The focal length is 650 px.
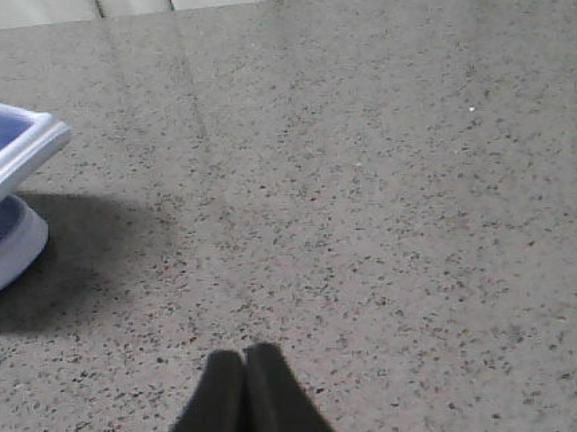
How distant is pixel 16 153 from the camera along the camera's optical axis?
0.799 ft

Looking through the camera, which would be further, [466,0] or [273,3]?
[273,3]

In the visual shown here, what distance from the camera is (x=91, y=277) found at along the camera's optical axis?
1.018 ft

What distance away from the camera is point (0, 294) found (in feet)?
1.02

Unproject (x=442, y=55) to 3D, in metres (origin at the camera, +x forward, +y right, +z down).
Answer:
(0.431, 0.099, -0.103)

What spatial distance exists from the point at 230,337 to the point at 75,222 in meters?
0.13

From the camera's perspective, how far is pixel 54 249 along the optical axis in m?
0.33

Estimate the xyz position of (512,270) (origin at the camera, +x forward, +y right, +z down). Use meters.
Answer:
(0.270, 0.089, 0.022)

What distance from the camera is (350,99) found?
1.331 ft

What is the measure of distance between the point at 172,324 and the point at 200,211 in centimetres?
7.9

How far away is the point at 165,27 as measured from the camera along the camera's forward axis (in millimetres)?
563

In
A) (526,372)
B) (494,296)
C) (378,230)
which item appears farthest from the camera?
(378,230)

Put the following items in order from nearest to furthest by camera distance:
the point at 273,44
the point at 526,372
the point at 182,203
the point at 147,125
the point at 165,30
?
the point at 526,372 → the point at 182,203 → the point at 147,125 → the point at 273,44 → the point at 165,30

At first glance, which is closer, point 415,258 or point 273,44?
point 415,258

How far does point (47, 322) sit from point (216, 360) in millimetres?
209

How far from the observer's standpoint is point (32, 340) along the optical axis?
283mm

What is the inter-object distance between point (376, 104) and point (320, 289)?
0.16 metres

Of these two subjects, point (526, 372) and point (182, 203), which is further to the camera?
point (182, 203)

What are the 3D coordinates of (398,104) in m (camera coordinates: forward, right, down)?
(0.391, 0.064, -0.065)

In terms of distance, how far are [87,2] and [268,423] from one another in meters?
0.60

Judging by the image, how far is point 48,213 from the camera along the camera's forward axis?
0.36 meters

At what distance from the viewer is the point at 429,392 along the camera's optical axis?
230mm

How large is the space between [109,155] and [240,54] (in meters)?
0.14
